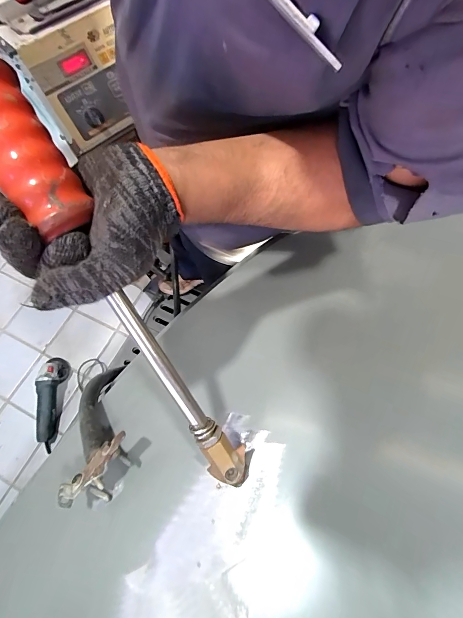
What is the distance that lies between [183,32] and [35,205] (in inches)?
6.76

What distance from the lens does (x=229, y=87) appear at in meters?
0.27

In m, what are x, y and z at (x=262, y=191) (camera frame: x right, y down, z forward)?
(0.025, -0.094, 0.272)

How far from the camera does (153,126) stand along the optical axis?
1.212 ft

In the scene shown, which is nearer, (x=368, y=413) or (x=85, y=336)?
(x=368, y=413)

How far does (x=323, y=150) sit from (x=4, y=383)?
1.44 meters

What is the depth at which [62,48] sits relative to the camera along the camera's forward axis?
0.70 m

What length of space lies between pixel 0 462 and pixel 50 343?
43.3 cm

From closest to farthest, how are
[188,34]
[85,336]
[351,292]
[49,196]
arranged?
[49,196] < [188,34] < [351,292] < [85,336]

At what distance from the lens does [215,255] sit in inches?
23.31

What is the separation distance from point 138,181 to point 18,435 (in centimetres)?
130.9

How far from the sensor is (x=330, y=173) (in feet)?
0.92

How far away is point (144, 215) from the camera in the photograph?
22.9 centimetres

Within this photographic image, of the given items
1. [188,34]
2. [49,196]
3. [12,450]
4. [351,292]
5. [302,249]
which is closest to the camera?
[49,196]

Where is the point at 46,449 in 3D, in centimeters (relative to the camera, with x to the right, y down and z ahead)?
(-63.8, 48.5, 117.1)

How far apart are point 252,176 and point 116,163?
0.331 feet

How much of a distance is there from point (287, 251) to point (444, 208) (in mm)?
268

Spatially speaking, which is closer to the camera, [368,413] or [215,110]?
[215,110]

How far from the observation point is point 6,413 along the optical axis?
1.25 meters

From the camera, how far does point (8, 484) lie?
113.4 centimetres

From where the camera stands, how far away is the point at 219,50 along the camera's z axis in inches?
9.69

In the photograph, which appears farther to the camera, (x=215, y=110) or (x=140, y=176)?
(x=215, y=110)

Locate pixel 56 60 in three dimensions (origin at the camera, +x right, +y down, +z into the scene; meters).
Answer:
(-0.361, -0.513, 0.701)
